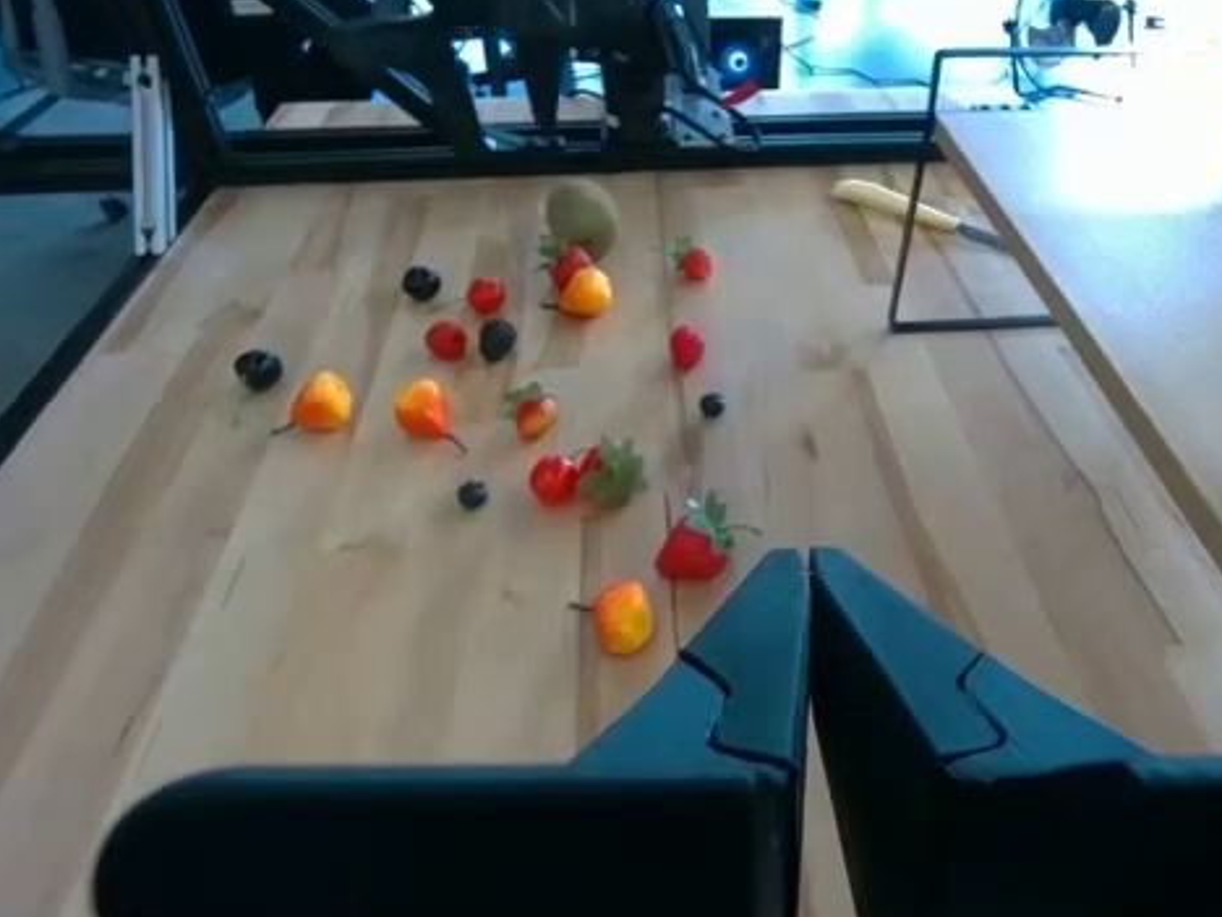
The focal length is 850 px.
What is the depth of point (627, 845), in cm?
3.5
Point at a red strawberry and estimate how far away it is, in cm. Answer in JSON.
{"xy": [685, 338], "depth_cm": 52.9}
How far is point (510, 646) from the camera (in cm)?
37.9
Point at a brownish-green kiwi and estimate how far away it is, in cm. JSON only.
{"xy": [580, 215], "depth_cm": 61.0}
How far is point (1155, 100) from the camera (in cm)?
49.6
